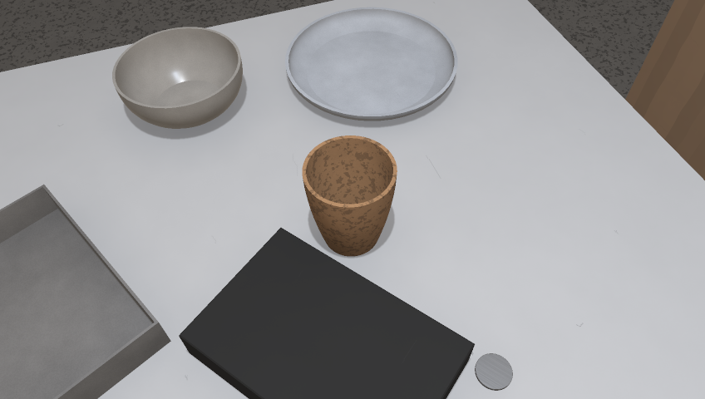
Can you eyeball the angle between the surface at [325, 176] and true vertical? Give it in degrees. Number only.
7
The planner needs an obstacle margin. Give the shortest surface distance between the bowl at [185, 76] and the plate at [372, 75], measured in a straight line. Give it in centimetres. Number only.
3.8
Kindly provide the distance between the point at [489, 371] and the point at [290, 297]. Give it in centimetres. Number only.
12.6
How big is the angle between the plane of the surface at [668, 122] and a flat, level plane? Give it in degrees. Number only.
90
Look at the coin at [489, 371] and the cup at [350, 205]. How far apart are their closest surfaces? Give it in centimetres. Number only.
9.9
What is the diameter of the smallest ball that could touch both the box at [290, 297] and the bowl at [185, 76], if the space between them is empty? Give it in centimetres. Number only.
12.6
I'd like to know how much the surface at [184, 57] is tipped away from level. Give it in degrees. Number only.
58
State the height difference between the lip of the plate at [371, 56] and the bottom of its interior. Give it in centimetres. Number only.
1.4
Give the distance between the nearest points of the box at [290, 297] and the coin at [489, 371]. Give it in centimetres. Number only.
0.5
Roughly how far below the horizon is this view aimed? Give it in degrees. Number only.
52
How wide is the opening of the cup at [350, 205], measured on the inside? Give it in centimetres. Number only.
5.3
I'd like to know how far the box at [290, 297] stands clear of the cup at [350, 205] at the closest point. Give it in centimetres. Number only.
1.2
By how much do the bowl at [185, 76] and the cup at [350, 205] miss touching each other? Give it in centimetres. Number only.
11.7
